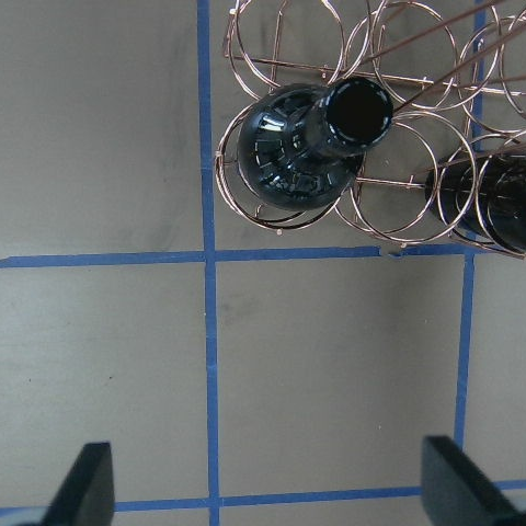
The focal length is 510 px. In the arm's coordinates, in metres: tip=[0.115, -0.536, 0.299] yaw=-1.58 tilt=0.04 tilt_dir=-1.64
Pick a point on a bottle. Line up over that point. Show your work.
Bottle: at (307, 134)
Going straight down, the gripper lands at: (225, 296)
Gap right in the image ~ 0.030 m
Gap up in the image ~ 0.109 m
Image right, in the arm's axes = (cos(yaw), sin(yaw)) = (cos(-1.58), sin(-1.58)) = (-0.009, -1.000)
Image up, in the arm's axes = (-sin(yaw), cos(yaw)) = (1.000, -0.009)
Move = gap right * image right + gap up * image up = 0.030 * (-0.009, -1.000) + 0.109 * (1.000, -0.009) = (0.109, -0.031) m
Goal = tip + move = (0.115, -0.536) + (0.109, -0.031) = (0.224, -0.567) m
Length of the move = sqrt(0.109**2 + (-0.031)**2) = 0.113 m
Lined up before the move (within 0.02 m)? 0.113 >= 0.02, so no
